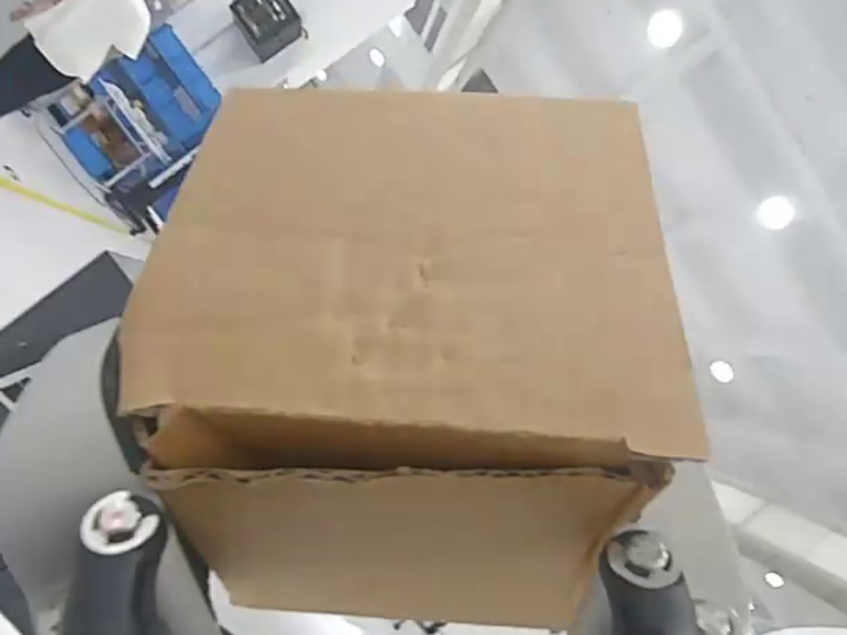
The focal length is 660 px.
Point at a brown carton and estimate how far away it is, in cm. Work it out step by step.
Position in the image: (406, 355)
Opposite edges: (120, 339), (691, 371)
Size in the image = √((691 − 120)² + (371 − 339)²) = 572 px
Actual size ≈ 7.8 cm
Distance from the camera = focal length × actual size ÷ size in the image = 660 × 7.8 ÷ 572 = 9.0 cm
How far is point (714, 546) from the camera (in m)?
0.097
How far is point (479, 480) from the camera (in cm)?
8.5
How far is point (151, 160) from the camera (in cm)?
695.6
